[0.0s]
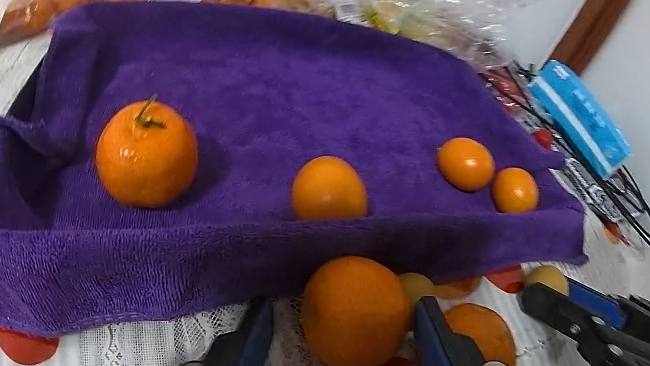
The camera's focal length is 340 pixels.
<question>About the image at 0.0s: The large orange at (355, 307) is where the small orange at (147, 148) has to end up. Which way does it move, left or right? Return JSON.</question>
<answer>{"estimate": "right"}</answer>
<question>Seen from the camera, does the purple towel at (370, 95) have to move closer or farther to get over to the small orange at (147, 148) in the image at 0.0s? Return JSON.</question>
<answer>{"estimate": "closer"}</answer>
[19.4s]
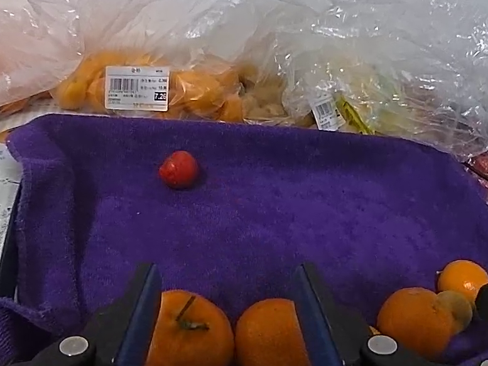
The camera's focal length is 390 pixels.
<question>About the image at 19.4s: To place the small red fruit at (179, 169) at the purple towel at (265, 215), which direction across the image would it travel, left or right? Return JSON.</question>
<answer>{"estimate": "right"}</answer>
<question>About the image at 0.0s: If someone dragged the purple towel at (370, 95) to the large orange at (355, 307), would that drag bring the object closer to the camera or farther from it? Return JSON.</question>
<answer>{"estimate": "closer"}</answer>
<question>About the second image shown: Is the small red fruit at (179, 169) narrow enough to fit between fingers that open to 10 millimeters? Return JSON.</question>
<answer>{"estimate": false}</answer>
